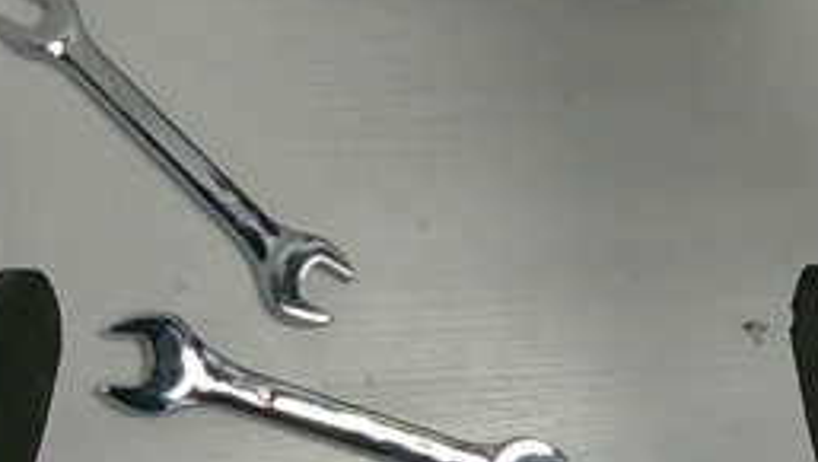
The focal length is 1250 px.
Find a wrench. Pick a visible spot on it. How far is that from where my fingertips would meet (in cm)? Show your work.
Where the fingertips would meet: pixel (420, 291), depth ≈ 14.9 cm
Wrench: pixel (288, 256), depth ≈ 41.1 cm
Ahead = object depth - fingertip depth = 41.1 - 14.9 = 26.2 cm
Right of the fingertips ≈ -5.4 cm
Down from the fingertips ≈ 1.7 cm
Distance = √(ahead² + right² + down²) = √(26.2² + (-5.4)² + 1.7²) = 26.8 cm
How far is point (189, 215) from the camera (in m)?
0.407
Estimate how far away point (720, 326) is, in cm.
45.1
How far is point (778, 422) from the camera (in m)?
0.446
